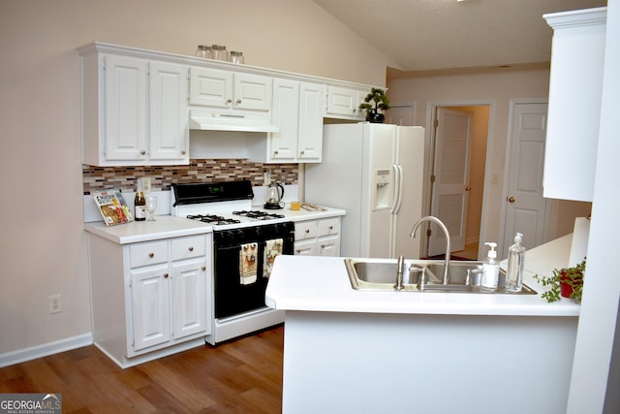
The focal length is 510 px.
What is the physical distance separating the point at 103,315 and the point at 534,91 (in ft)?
16.2

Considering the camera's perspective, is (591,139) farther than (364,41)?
No

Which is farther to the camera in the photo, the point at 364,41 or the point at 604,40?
the point at 364,41

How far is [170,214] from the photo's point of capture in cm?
406

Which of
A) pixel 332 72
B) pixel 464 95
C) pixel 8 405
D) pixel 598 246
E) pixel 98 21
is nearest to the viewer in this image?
pixel 598 246

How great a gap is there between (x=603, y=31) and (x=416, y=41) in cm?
343

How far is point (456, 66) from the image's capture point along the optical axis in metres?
5.65

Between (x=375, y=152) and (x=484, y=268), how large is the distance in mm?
2378

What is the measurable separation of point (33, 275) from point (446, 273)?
273cm

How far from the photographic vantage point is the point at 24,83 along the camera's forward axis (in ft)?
10.8

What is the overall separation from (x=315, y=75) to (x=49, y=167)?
2674 mm

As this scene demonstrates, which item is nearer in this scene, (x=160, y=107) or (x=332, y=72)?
(x=160, y=107)

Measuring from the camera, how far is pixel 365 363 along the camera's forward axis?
7.45 feet

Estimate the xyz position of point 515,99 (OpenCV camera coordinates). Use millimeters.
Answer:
(2368, -1237, 5820)

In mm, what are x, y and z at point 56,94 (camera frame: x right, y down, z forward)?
(-1714, -760, 3424)

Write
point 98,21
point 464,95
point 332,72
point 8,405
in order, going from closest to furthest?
point 8,405, point 98,21, point 332,72, point 464,95

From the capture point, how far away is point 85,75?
346cm

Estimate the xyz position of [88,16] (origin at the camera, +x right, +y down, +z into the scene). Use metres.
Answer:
(-1.53, -1.31, 3.50)

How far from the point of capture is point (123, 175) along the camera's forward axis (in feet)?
12.4

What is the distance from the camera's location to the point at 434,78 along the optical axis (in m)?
6.43

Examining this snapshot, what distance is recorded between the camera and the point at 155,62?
3512mm

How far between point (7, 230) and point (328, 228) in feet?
8.18

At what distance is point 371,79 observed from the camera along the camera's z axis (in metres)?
5.68
